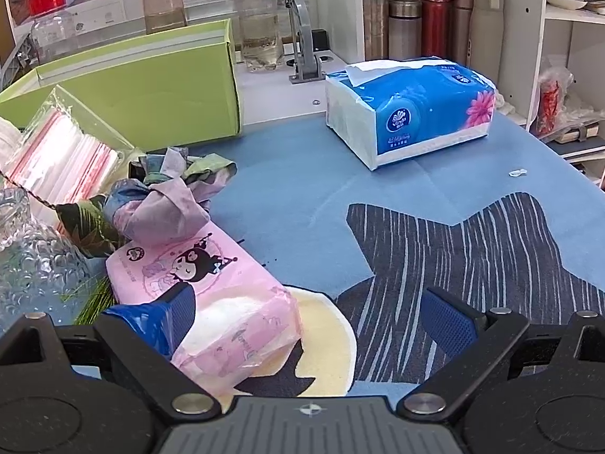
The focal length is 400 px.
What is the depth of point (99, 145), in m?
0.28
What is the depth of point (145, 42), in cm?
43.3
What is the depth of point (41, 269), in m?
0.18
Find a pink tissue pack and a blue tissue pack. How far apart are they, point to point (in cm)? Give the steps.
Pink tissue pack: pixel (209, 296), depth: about 18.4 cm
Blue tissue pack: pixel (410, 108), depth: about 29.9 cm
Difference in the image plane: about 17.2 cm
Depth difference = 29.9 - 18.4 = 11.5 cm
Straight-line distance = sqrt(difference in the image plane^2 + depth difference^2) = sqrt(17.2^2 + 11.5^2) = 20.7 cm
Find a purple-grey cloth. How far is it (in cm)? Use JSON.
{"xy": [167, 206], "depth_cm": 19.4}
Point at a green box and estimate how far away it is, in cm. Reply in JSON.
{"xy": [140, 95], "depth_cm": 32.4}
